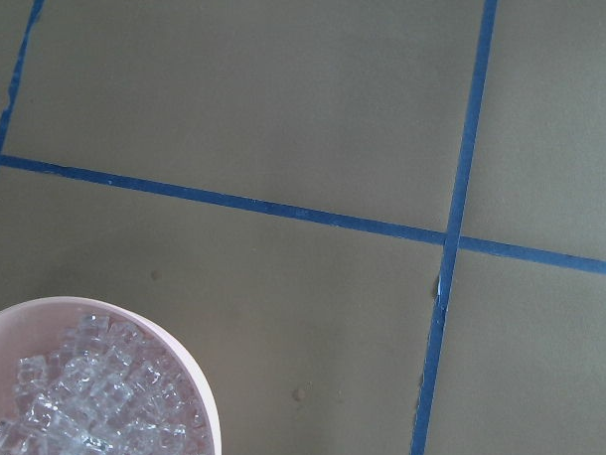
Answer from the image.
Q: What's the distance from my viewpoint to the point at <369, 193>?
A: 37.8 centimeters
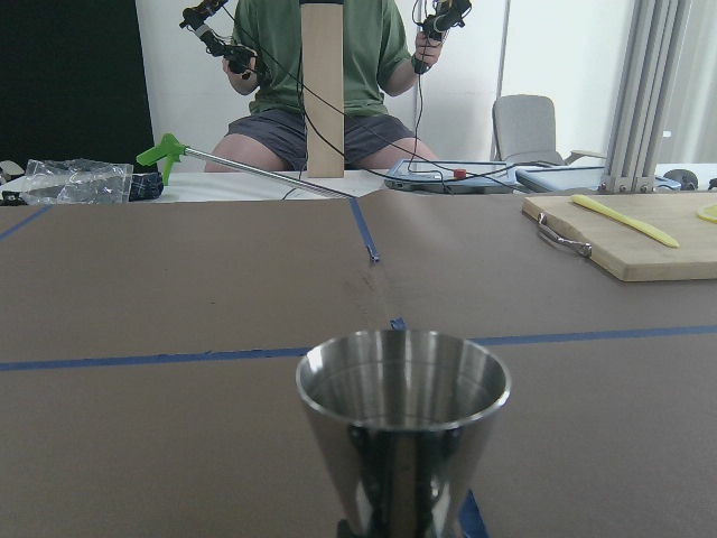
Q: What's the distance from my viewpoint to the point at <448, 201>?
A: 71.7 centimeters
